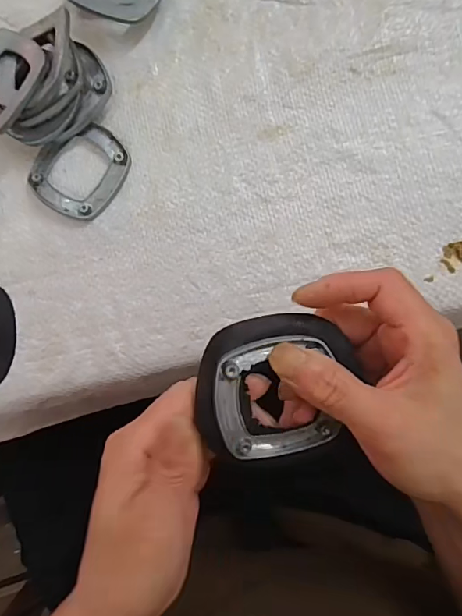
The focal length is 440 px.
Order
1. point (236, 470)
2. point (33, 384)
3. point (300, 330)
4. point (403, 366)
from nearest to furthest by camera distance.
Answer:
point (403, 366)
point (300, 330)
point (33, 384)
point (236, 470)

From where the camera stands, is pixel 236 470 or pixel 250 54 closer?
pixel 250 54

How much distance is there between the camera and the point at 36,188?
276mm

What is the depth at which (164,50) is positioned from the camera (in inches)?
11.35

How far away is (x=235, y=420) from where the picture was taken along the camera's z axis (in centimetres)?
21.1

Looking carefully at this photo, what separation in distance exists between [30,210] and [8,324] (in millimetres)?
76

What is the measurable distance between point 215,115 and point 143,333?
0.485ft

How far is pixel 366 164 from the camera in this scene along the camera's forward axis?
28.3 cm

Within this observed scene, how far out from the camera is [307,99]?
28.5cm

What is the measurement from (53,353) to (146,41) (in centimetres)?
21.5

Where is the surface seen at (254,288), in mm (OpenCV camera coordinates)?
(14, -12, 280)

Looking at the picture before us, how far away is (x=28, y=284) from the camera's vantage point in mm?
280

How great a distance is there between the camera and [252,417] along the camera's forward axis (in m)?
0.214

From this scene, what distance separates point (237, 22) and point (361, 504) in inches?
14.25

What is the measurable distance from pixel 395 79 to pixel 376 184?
0.067 m

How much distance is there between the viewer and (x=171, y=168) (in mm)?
285

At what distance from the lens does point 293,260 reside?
0.281m

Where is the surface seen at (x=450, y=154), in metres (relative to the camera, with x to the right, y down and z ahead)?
(0.132, -0.093, 0.281)

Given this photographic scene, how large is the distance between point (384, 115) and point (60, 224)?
21.6cm

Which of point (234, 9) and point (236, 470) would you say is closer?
point (234, 9)

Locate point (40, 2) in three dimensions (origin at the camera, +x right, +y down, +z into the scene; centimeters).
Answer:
(-13.1, -21.0, 29.0)

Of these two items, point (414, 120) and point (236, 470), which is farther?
point (236, 470)

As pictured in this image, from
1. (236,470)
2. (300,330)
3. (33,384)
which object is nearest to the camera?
(300,330)
